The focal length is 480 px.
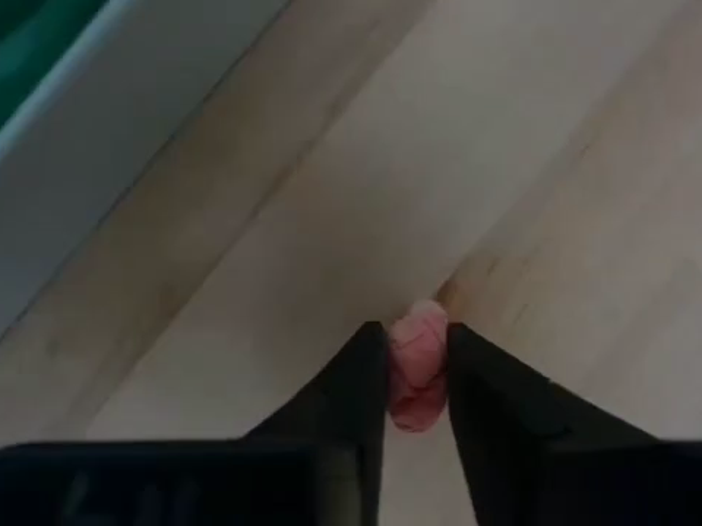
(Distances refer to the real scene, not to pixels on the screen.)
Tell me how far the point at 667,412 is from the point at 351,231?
0.331ft

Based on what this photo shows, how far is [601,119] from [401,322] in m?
0.071

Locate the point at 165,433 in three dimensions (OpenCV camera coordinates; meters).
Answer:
(-0.046, 0.042, 0.118)

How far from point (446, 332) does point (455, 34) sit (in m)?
0.069

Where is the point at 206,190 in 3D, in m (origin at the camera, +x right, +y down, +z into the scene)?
(-0.033, -0.017, 0.111)

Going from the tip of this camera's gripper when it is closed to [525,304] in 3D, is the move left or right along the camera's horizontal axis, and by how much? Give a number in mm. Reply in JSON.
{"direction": "right", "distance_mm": 30}

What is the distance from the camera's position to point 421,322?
0.336ft

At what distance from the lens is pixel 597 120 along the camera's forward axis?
0.114m

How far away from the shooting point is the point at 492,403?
2.87 inches

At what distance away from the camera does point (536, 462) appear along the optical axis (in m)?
0.059

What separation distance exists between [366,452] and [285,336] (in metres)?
0.055

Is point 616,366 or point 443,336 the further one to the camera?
point 616,366

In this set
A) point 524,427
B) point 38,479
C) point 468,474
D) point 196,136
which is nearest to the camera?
point 38,479

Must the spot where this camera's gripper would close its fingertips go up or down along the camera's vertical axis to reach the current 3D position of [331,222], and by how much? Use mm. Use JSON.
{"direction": "up", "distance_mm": 30}

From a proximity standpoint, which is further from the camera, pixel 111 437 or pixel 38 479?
pixel 111 437

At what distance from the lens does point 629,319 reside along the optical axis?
121 mm

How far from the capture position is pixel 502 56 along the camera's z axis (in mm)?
110

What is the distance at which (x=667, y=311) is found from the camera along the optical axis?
0.122 m

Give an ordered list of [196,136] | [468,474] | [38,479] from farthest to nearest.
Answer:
[196,136], [468,474], [38,479]

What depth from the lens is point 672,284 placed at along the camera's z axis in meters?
0.121

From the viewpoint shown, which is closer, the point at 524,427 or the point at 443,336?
the point at 524,427

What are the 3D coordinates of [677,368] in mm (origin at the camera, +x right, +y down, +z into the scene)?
(89, 29, 124)

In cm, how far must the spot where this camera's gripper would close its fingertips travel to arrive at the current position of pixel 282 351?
3.2

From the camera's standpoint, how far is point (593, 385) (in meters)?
0.123

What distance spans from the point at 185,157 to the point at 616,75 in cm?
10.5

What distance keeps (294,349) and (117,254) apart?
0.154ft

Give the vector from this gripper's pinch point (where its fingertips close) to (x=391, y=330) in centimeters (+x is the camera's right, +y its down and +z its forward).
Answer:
(-0.5, -0.5, -0.2)
